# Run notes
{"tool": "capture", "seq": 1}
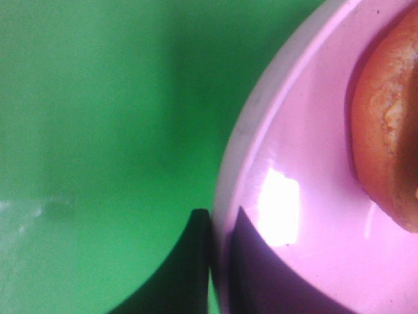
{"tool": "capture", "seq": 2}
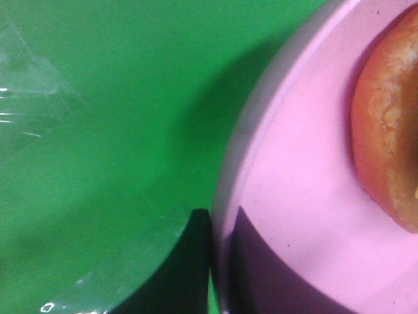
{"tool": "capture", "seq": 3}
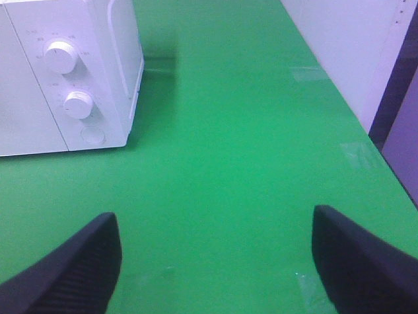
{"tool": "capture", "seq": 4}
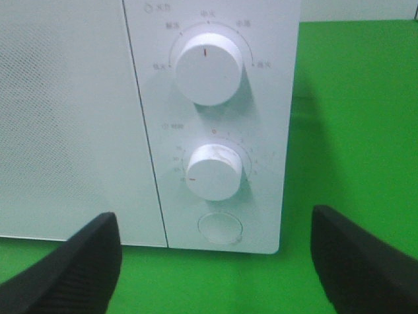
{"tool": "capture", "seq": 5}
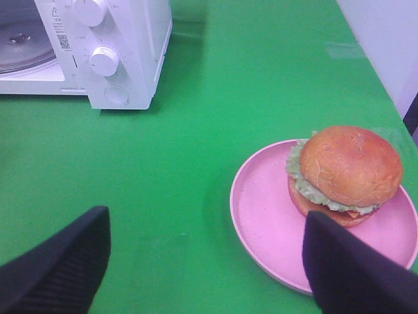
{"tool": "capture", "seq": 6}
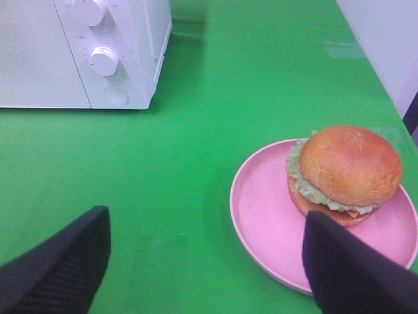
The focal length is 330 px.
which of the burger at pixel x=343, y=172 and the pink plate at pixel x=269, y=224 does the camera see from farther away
pink plate
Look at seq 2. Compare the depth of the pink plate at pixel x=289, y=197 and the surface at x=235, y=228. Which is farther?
pink plate at pixel x=289, y=197
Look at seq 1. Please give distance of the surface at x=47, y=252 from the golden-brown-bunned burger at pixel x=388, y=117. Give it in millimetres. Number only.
163
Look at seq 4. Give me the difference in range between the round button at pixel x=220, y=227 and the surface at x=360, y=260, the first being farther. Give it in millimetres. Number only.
177
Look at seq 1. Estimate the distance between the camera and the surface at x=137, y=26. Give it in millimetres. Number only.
154
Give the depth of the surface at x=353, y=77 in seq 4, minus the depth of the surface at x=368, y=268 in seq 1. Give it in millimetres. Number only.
429
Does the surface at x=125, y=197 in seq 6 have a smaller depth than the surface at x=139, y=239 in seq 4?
No
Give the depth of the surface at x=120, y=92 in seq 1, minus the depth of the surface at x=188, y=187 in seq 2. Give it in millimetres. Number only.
-60
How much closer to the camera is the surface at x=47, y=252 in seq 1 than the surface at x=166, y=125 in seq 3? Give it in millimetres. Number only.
417
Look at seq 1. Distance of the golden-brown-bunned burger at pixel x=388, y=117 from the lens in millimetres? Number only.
123
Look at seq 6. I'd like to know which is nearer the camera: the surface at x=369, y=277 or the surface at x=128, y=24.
surface at x=369, y=277
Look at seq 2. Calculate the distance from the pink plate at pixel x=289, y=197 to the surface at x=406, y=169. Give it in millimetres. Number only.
46
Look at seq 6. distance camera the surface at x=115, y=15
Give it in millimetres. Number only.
405
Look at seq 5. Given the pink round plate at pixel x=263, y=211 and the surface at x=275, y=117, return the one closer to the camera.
pink round plate at pixel x=263, y=211
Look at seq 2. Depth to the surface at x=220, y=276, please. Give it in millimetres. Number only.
96
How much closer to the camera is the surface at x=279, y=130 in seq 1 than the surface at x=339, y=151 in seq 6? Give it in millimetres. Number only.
189
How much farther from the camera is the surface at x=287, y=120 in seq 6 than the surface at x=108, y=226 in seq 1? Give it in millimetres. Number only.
328
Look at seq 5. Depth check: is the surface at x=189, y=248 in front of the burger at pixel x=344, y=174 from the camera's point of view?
No
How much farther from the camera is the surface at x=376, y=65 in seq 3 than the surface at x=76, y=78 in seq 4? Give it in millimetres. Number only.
314
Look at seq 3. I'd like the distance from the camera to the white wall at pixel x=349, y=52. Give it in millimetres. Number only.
593
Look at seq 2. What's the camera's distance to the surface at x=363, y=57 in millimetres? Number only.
126
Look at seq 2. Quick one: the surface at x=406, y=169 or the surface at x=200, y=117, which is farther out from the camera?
surface at x=200, y=117
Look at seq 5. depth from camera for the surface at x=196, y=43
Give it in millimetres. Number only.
658
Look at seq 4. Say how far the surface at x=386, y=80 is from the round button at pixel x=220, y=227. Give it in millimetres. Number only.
463
